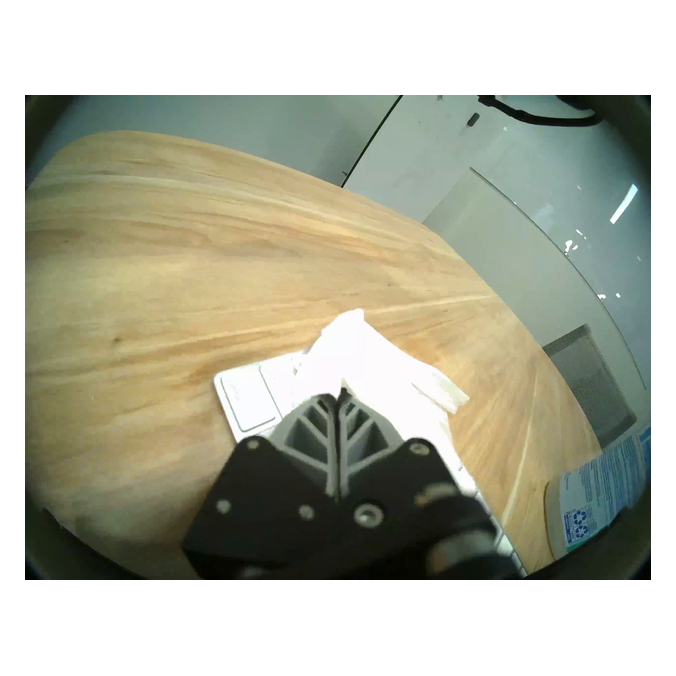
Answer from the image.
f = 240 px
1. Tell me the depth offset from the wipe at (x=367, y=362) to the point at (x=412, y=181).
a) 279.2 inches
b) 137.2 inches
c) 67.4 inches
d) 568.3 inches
c
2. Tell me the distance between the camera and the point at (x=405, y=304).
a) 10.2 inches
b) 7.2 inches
a
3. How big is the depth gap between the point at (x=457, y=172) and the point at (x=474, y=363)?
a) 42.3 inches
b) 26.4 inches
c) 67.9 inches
c
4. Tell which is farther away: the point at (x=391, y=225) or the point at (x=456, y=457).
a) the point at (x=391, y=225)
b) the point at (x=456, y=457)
a
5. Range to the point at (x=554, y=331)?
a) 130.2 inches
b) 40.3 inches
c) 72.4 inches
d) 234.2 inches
c
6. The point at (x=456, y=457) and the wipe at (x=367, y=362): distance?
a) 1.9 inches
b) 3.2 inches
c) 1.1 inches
b
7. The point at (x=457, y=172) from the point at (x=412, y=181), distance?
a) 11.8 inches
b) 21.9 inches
b
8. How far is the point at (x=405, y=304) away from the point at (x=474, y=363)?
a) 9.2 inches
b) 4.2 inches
b
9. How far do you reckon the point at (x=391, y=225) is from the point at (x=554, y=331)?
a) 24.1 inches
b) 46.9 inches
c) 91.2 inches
c
